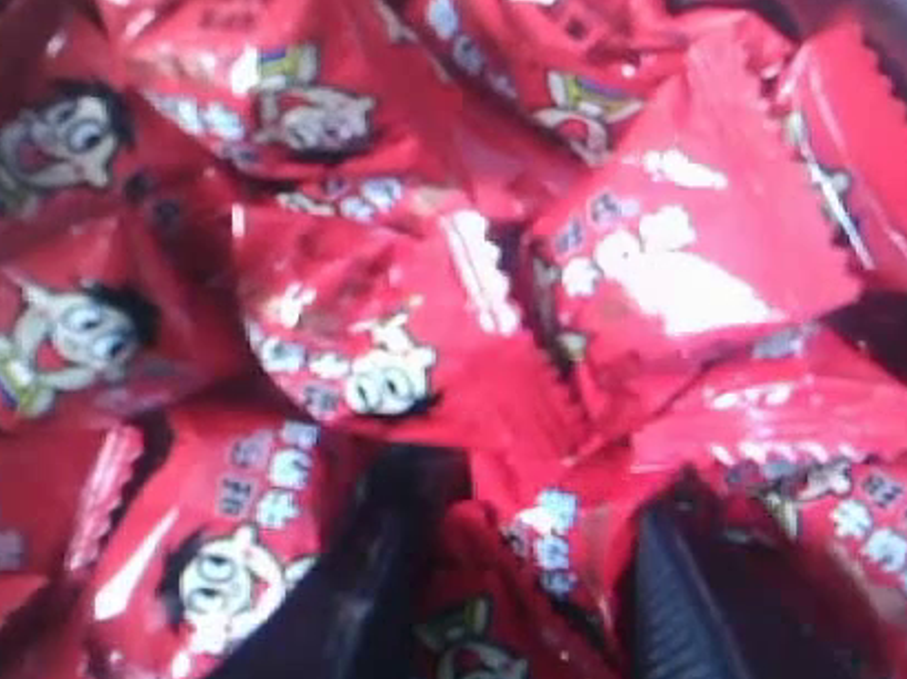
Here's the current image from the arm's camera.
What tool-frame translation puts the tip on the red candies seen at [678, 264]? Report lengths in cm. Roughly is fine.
Right 1 cm / up 4 cm / back 1 cm.

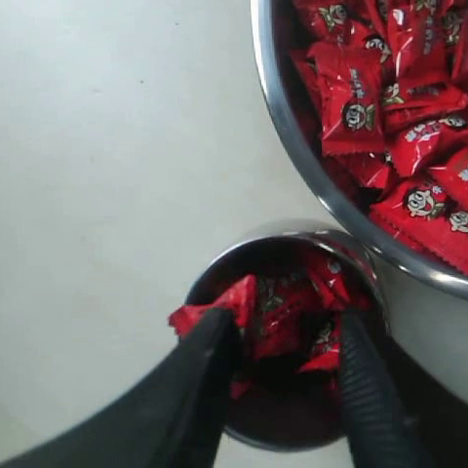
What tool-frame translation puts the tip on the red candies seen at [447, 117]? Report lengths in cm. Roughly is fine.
Right 7 cm / up 4 cm / forward 10 cm.

